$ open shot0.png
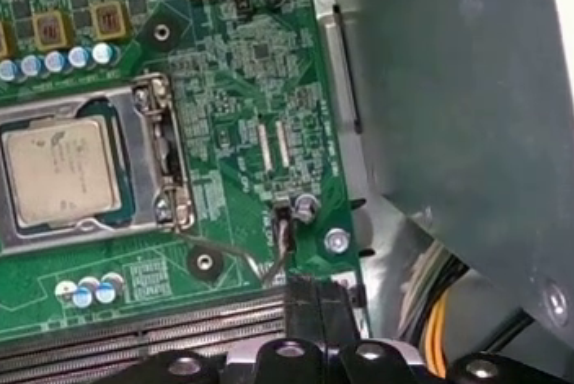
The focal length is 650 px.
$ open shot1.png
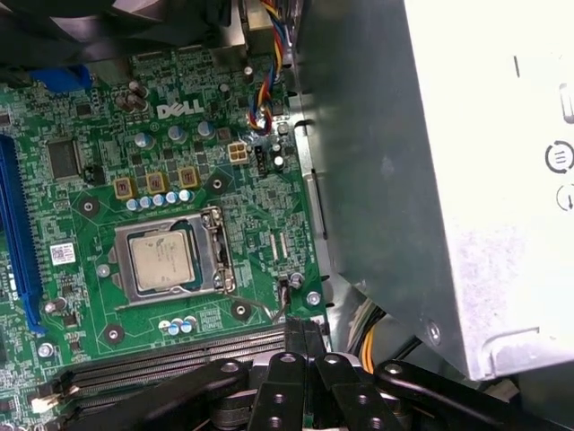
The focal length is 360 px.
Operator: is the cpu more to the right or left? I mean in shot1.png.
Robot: left
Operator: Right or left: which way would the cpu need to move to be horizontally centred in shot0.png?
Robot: right
